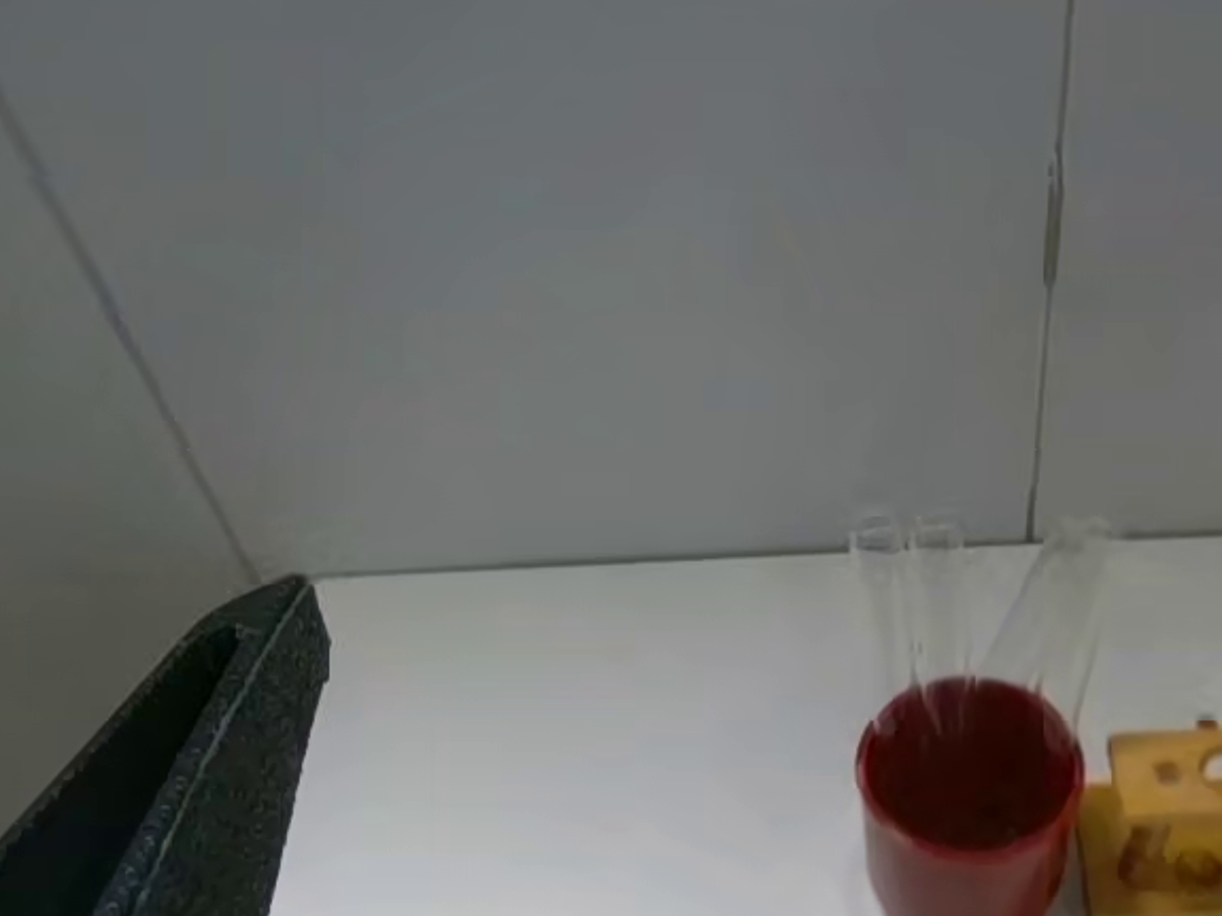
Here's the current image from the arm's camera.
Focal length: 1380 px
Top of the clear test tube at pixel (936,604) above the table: 8.7 cm
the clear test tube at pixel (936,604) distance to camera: 66.9 cm
